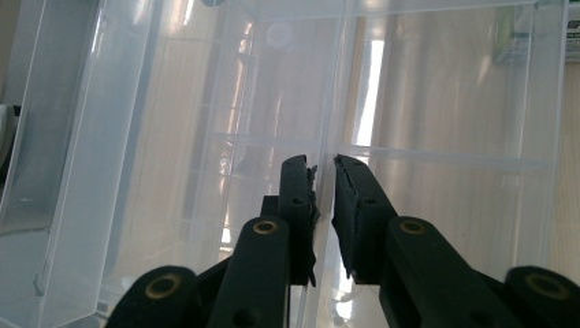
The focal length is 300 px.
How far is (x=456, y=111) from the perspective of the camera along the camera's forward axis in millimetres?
266

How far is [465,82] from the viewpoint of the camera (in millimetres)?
267

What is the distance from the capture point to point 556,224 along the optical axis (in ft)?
0.736

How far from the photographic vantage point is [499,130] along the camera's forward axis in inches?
9.97

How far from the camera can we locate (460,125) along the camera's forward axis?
264 millimetres

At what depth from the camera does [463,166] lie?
0.846 ft

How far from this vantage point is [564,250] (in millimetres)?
221

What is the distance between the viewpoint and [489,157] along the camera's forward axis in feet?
0.826

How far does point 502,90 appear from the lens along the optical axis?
10.07 inches

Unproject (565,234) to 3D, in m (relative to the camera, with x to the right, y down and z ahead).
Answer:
(0.207, 0.053, 0.222)
